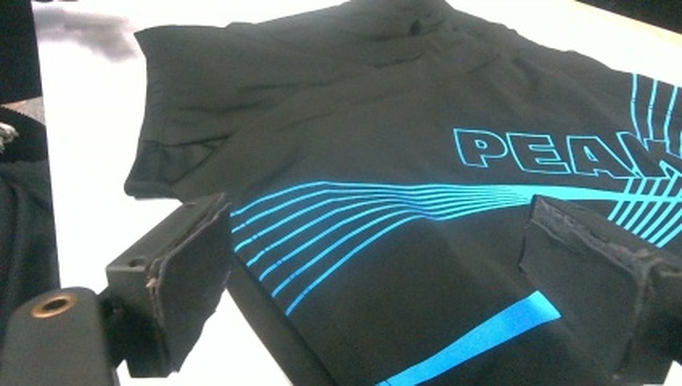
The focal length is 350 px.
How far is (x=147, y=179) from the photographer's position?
0.20 metres

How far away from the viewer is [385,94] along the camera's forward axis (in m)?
0.25

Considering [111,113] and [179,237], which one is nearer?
[179,237]

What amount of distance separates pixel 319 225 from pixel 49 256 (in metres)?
0.14

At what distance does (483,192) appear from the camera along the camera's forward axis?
19.3cm

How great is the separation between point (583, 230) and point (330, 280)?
0.10 metres

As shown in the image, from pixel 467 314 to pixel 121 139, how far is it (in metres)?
0.24

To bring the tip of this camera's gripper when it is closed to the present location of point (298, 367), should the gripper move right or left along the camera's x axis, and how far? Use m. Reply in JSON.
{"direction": "left", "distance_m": 0.025}

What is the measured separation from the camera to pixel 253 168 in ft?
0.62

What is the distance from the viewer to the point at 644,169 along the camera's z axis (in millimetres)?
205

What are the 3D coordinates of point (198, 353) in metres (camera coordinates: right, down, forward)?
(-0.058, 0.066, 0.143)

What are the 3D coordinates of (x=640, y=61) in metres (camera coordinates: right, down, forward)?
(0.264, -0.115, 0.305)

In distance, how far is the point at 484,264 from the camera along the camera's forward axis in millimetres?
159

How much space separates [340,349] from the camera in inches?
5.33

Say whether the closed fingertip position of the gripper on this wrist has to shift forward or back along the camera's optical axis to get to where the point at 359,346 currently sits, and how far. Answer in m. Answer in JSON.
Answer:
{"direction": "forward", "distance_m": 0.023}

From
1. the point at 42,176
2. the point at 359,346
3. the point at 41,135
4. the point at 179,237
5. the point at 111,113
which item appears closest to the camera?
the point at 179,237

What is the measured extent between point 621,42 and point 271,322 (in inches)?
15.82

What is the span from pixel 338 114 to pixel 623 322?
0.625 ft

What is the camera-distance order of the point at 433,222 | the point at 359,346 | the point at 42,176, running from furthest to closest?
the point at 42,176 > the point at 433,222 > the point at 359,346

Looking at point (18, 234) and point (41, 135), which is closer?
point (18, 234)

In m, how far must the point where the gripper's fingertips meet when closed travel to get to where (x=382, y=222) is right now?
0.06

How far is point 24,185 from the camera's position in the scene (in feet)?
0.70

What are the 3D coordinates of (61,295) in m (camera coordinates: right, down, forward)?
(-0.049, 0.018, 0.062)

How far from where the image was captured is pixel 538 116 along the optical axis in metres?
0.24

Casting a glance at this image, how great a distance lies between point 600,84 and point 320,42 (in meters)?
0.23

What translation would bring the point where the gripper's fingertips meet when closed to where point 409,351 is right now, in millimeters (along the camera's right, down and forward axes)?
(17, 54, 21)

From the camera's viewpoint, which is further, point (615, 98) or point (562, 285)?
point (615, 98)
